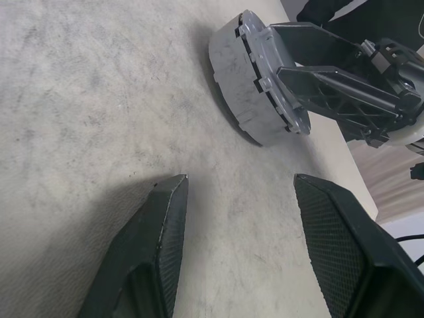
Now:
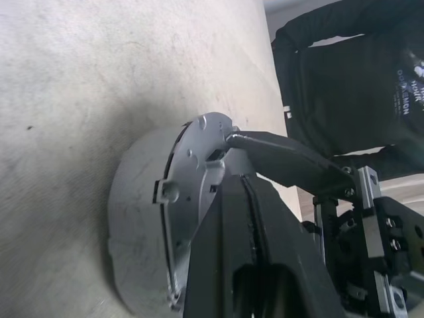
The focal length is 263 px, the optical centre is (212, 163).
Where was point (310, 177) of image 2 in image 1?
[334, 54]
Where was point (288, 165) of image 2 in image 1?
[315, 48]
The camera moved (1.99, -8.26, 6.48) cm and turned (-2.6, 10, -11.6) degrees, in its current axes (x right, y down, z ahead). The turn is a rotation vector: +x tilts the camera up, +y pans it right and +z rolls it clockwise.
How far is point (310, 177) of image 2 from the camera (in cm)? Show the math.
Same point in image 1: (334, 54)
Lens distortion: small
With the camera's turn undone = (334, 54) rotated by (2.6, -10, 11.6) degrees = (303, 69)
Disparity in y = 69 - 177 = -108 px
Pixels from centre = 69 - 163 = -94 px
Depth = (focal length * move down - pixels from centre * move ahead) / disparity = (263 * (-8.26) - (-94) * 6.48) / (-108) = (-2172.38 - (-609.12)) / (-108) = -1563.26 / (-108) = 14.5 cm
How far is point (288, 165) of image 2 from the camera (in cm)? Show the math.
Same point in image 1: (315, 48)
Lens distortion: small
With the camera's turn undone = (315, 48) rotated by (2.6, -10, 11.6) degrees = (288, 59)
Disparity in y = 59 - 165 = -106 px
Pixels from centre = 59 - 163 = -104 px
Depth = (focal length * move down - pixels from centre * move ahead) / disparity = (263 * (-8.26) - (-104) * 6.48) / (-106) = (-2172.38 - (-673.92)) / (-106) = -1498.46 / (-106) = 14.1 cm
